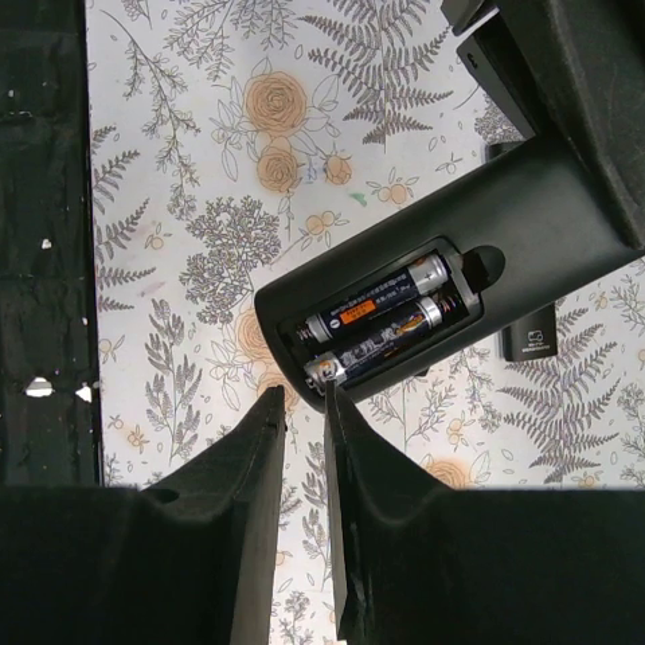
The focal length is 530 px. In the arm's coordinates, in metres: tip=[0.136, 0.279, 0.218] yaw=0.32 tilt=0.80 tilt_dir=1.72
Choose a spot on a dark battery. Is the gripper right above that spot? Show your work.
Dark battery: at (426, 274)
Going straight down, the gripper lands at: (299, 389)
Offset right in the picture ≈ 0.034 m
Offset up in the picture ≈ 0.034 m
Picture right, in the arm's axes = (cos(yaw), sin(yaw)) = (cos(0.32), sin(0.32)) = (0.949, 0.315)
Picture up, in the arm's axes = (-sin(yaw), cos(yaw)) = (-0.315, 0.949)
Move = offset right · picture right + offset up · picture up = 0.034 · (0.949, 0.315) + 0.034 · (-0.315, 0.949) = (0.022, 0.043) m
Goal = tip + move = (0.136, 0.279) + (0.022, 0.043) = (0.158, 0.322) m
Distance to move = √(0.022² + 0.043²) = 0.048 m
Lined up (within 0.02 m)? 0.048 ≥ 0.02, so no
